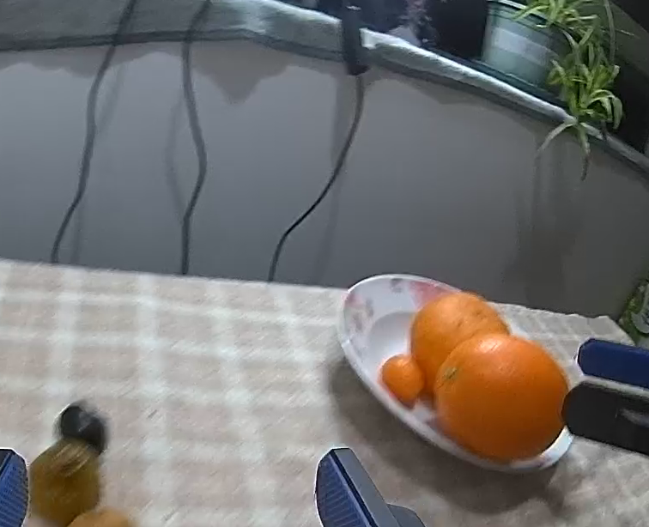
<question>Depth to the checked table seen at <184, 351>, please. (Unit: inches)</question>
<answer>11 inches.</answer>
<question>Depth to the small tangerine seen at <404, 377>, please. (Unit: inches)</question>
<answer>12 inches.</answer>
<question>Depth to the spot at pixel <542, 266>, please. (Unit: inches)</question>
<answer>30 inches.</answer>
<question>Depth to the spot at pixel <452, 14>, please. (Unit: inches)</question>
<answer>49 inches.</answer>
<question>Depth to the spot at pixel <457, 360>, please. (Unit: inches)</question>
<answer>10 inches.</answer>
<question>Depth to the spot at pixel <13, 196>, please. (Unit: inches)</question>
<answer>18 inches.</answer>
